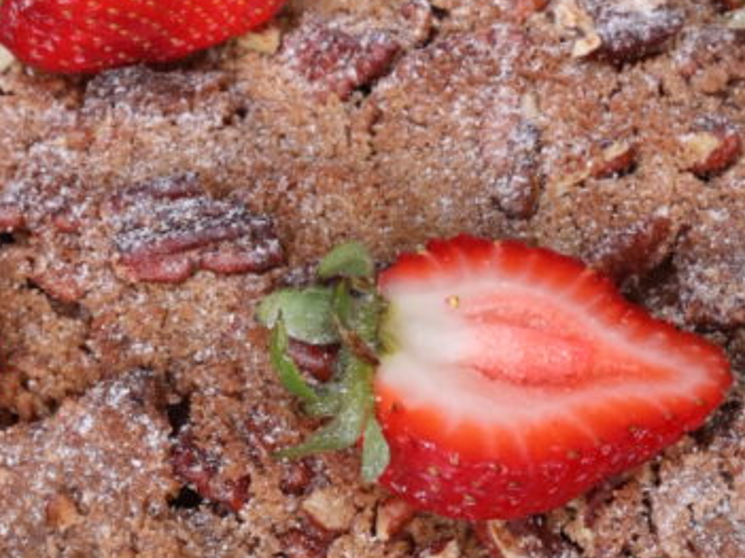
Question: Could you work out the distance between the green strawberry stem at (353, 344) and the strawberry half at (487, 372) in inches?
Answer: ~0.6in

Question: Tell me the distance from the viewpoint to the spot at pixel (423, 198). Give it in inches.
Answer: Around 12.4in.

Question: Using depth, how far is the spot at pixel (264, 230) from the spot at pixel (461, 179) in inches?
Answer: It's about 1.0in.

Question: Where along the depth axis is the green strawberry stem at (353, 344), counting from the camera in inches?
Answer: 10.9in from the camera.

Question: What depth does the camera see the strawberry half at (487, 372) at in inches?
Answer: That's 10.9in.

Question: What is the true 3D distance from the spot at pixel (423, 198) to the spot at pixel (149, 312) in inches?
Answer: My estimate is 1.4in.

